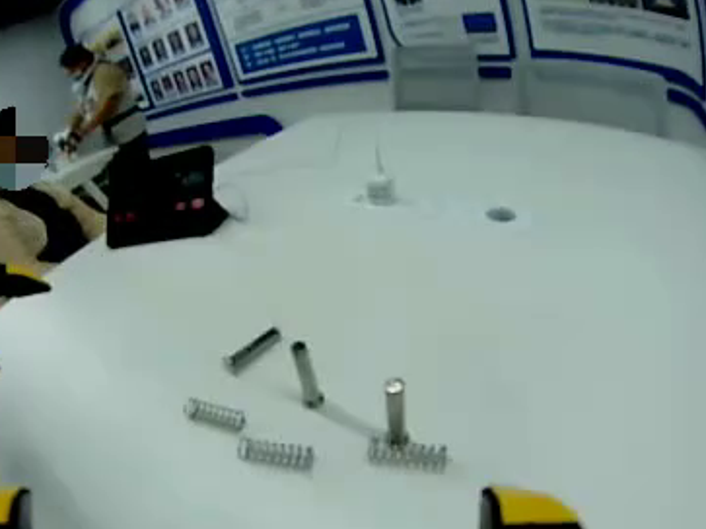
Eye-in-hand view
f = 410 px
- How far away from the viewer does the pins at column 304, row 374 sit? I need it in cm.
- approximately 27.5 cm
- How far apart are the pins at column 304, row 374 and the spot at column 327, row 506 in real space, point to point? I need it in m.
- approximately 0.093 m
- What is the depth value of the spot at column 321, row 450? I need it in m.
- approximately 0.258 m
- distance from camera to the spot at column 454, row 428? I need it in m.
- approximately 0.260 m
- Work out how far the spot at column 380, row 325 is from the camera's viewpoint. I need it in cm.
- approximately 36.2 cm
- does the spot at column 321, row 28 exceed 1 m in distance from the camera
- yes
